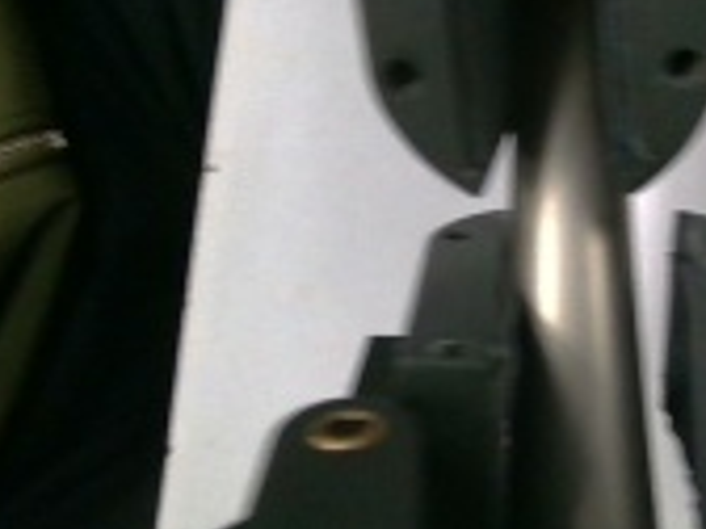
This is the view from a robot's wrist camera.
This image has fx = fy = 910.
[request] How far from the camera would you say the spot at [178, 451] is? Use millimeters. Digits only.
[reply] 161
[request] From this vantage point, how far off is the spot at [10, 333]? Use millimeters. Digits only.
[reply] 258
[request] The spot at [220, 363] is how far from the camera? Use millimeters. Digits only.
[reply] 161
